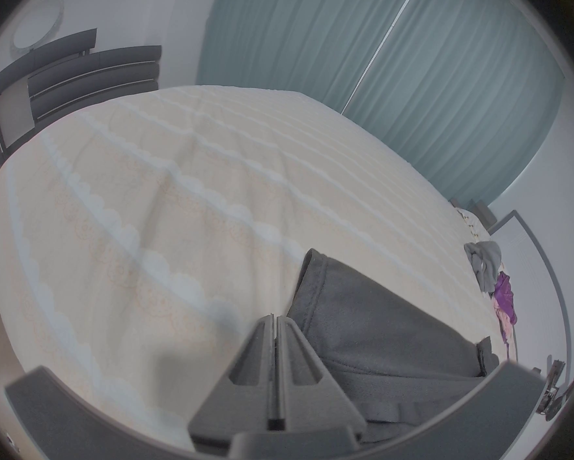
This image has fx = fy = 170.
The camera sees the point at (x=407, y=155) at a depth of 124 cm.
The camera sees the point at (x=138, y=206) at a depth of 11 cm.
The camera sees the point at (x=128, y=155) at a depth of 13 cm.
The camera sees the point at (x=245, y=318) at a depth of 10 cm.
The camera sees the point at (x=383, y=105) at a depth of 107 cm.
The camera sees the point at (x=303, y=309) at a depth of 11 cm.
